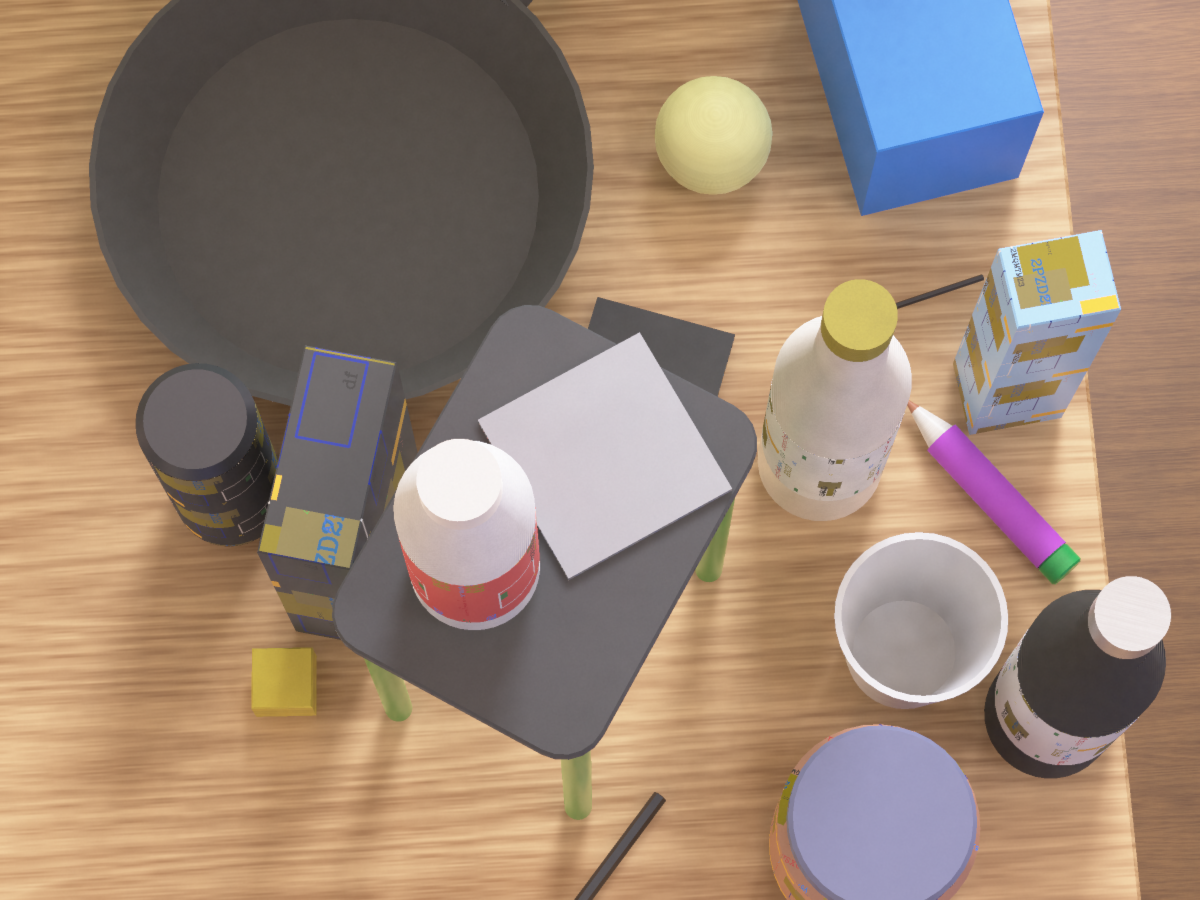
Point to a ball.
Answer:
(713, 135)

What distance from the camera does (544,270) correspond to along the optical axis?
143.1cm

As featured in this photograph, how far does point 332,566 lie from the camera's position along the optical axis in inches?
49.33

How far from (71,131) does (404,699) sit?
0.340 meters

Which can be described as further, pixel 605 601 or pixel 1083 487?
pixel 1083 487

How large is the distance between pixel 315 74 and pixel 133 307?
16.0 centimetres

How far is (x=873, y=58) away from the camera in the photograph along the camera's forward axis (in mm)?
1393

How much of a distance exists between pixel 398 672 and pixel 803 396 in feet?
0.731

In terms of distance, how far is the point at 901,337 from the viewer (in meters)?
1.452

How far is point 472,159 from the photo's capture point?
1471 mm

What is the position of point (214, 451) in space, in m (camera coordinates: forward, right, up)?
(1.299, -0.167, -0.001)

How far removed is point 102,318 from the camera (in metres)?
1.455

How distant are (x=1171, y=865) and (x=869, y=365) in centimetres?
106.1

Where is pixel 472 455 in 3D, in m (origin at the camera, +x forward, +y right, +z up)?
(1.061, -0.045, -0.002)

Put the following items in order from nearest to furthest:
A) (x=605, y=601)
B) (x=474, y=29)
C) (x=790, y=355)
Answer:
(x=605, y=601) < (x=790, y=355) < (x=474, y=29)

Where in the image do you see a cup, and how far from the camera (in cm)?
(920,620), 141.2 cm

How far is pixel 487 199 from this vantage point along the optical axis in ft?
4.810

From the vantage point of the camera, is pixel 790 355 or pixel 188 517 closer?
pixel 790 355

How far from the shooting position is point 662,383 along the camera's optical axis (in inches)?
47.54
